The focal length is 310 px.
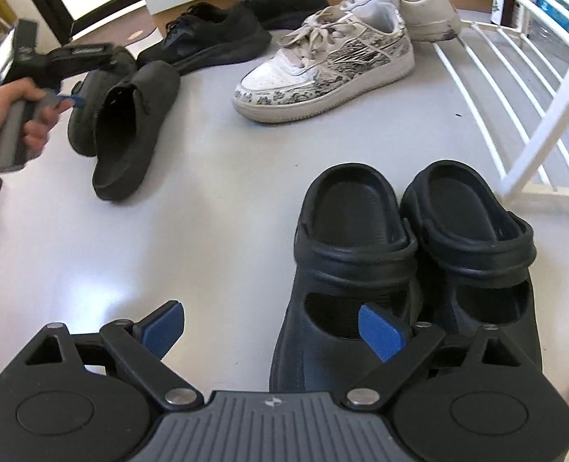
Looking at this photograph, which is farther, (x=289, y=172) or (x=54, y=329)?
(x=289, y=172)

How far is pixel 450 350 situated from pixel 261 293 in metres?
0.23

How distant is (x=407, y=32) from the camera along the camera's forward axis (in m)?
0.40

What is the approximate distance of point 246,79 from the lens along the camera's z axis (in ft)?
1.25

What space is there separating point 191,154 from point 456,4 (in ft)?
2.46

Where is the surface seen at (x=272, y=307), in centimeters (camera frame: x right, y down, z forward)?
(-1.1, 7.2, 28.7)

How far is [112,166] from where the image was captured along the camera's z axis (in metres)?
0.39

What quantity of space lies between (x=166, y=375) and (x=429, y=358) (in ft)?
0.21

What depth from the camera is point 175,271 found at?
320 millimetres

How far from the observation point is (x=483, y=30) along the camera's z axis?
476 millimetres

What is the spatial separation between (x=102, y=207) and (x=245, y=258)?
237 millimetres

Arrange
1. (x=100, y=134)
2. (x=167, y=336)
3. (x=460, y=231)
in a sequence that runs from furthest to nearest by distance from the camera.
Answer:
1. (x=100, y=134)
2. (x=460, y=231)
3. (x=167, y=336)

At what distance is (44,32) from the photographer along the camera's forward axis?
2.801 feet

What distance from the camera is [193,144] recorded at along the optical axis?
1.352 feet

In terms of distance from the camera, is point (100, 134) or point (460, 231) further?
point (100, 134)

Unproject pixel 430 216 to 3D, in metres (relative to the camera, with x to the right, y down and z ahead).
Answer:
(0.114, -0.012, 0.226)

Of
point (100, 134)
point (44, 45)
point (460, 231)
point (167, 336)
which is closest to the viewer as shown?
point (167, 336)

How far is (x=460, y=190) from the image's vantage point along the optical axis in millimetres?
262

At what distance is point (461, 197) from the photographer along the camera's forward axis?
0.26 meters

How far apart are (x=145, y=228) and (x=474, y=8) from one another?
0.90 metres

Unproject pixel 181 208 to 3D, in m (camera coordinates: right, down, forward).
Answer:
(-0.122, -0.028, 0.359)

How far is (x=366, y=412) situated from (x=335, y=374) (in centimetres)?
14.1

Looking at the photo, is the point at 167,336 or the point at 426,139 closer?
the point at 167,336
